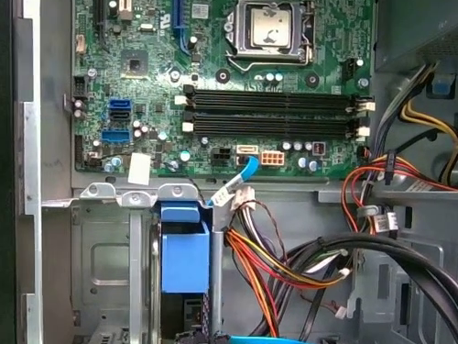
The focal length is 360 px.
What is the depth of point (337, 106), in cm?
29.9
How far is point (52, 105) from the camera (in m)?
0.249
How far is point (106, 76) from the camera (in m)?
0.291
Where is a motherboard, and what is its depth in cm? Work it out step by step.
Pixel: (201, 79)
Edges: (73, 83), (370, 83)
Apparent span = 370 - 73 = 297 px
True span: about 24.6 cm
Distance from the camera = focal length * true span / apparent span = 360 * 24.6 / 297 = 29.8 cm
